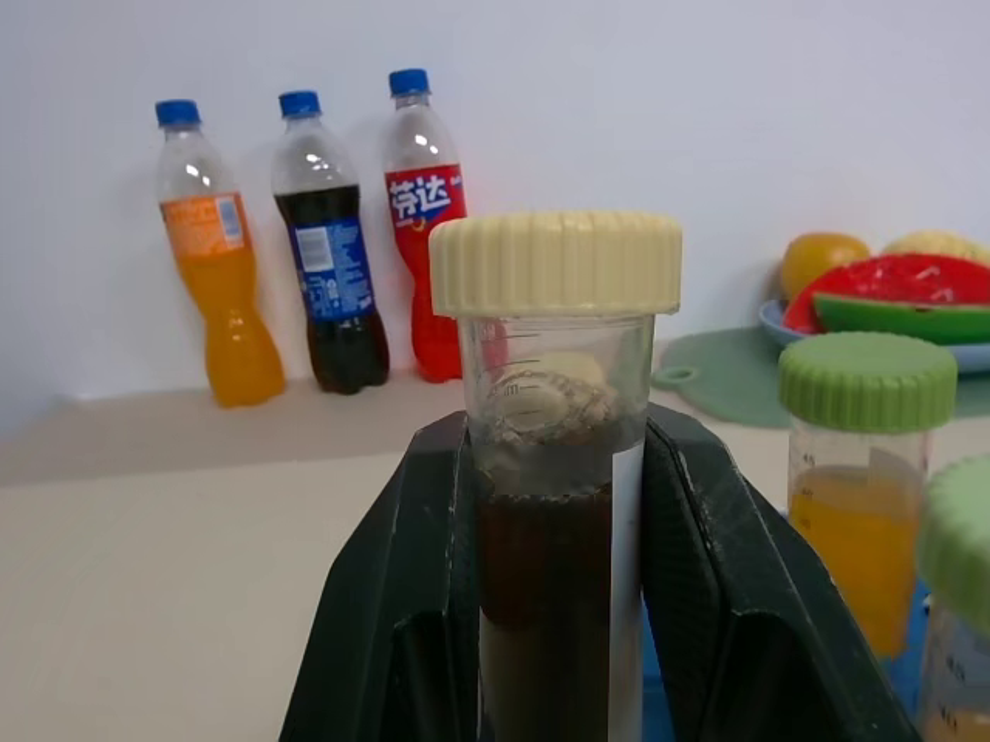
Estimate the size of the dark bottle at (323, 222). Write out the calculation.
Actual size ≈ 24.1 cm
Edges: (294, 91), (360, 388)
Size in the image = √((360 − 294)² + (388 − 91)²) = 304 px
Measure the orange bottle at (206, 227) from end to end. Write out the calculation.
Actual size ≈ 24.7 cm
Edges: (175, 101), (250, 404)
Size in the image = √((250 − 175)² + (404 − 101)²) = 312 px
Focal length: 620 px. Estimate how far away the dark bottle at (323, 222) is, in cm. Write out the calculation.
Depth = focal length × actual size / size in the image = 620 × 24.1 / 304 = 49.2 cm
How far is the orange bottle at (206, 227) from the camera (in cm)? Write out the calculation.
Depth = focal length × actual size / size in the image = 620 × 24.7 / 312 = 49.1 cm
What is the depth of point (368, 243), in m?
0.53
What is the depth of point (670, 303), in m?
0.08
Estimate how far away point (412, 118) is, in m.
0.48
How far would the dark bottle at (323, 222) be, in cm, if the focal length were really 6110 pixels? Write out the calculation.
Depth = focal length × actual size / size in the image = 6110 × 24.1 / 304 = 484.4 cm
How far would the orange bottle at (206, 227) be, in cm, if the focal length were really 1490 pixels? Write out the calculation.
Depth = focal length × actual size / size in the image = 1490 × 24.7 / 312 = 118.0 cm
